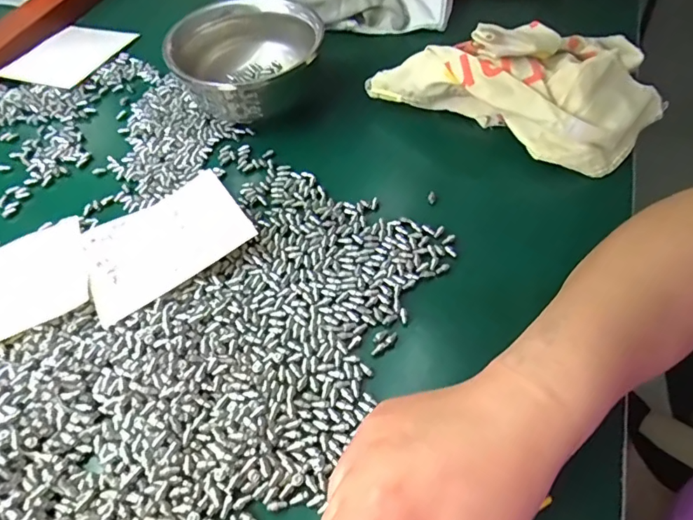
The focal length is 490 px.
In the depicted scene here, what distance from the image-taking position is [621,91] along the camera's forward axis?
36.0 cm

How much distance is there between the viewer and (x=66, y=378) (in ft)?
0.962

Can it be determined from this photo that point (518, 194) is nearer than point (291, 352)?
No

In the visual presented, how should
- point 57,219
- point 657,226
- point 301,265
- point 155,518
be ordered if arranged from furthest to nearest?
1. point 57,219
2. point 301,265
3. point 657,226
4. point 155,518

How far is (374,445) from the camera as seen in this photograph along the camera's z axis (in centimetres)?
21.1

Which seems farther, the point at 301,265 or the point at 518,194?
the point at 518,194

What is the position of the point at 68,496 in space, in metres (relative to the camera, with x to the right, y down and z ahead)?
(-0.142, 0.121, 0.263)

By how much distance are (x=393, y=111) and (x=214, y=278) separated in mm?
214

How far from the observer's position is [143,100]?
17.87 inches

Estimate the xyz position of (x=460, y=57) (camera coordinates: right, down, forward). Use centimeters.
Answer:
(8.6, -15.2, 36.4)

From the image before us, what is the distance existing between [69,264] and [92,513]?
0.548ft

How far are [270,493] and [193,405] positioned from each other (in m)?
0.065

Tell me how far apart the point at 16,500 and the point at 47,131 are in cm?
31.1

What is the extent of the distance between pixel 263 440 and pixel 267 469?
0.015m

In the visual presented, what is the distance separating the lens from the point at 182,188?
1.265 feet

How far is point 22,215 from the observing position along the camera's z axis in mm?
391

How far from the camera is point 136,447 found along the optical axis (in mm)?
273

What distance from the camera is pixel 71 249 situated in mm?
355

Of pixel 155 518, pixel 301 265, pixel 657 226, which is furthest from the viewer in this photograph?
pixel 301 265

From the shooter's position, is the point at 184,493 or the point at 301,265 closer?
the point at 184,493

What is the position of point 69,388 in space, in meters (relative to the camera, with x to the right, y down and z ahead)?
(-0.159, 0.074, 0.293)

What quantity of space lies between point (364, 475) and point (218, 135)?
0.315 m

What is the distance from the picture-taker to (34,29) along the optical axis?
0.523 m
